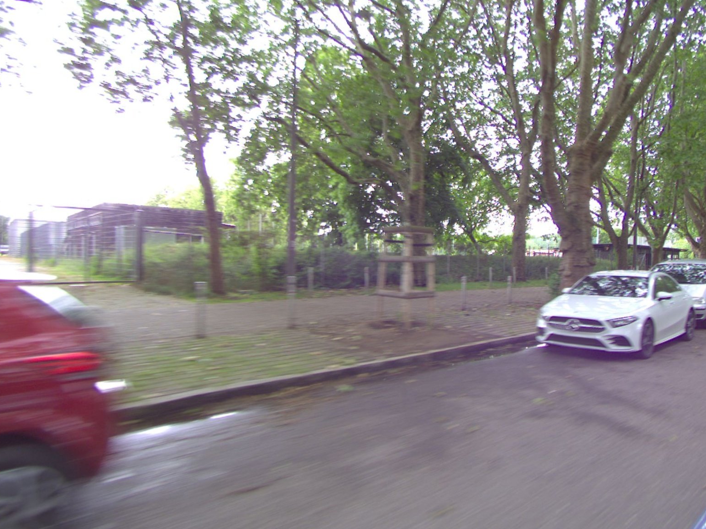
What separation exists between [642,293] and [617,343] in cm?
251

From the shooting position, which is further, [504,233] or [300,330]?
[504,233]

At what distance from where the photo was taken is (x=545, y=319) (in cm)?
810

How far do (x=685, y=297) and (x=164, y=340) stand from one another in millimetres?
9764

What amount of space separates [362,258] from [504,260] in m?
11.2

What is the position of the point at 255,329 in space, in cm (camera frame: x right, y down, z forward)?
(-184, 118, 868)

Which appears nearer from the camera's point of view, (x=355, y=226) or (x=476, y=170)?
(x=355, y=226)

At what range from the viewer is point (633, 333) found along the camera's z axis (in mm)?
7028

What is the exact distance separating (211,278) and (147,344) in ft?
22.0

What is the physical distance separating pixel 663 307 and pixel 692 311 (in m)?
1.84

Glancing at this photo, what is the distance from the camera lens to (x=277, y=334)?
812cm

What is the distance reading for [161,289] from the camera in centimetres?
1427

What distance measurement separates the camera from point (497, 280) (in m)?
23.2

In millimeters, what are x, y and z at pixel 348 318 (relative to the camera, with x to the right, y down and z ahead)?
(-89, 1164, 10263)

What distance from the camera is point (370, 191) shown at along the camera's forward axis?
26.6m

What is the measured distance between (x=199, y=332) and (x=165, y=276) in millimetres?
8032

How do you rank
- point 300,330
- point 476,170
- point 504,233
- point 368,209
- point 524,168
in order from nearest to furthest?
point 300,330
point 524,168
point 368,209
point 476,170
point 504,233

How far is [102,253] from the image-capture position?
1968 centimetres

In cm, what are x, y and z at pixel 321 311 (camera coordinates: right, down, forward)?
(-76, 110, 1114)

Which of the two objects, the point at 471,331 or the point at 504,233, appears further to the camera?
the point at 504,233

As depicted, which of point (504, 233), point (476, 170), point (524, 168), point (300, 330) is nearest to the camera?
point (300, 330)

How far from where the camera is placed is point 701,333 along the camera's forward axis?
9717 millimetres

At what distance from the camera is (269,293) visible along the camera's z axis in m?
14.6
